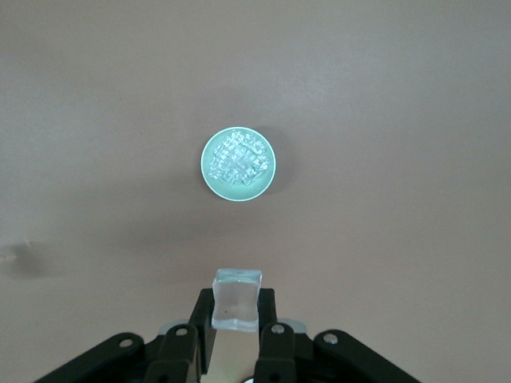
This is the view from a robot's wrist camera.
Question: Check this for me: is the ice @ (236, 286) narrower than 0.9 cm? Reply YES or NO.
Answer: NO.

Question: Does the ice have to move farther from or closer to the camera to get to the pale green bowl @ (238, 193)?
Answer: Farther.

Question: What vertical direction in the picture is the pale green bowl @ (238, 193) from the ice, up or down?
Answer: Up.

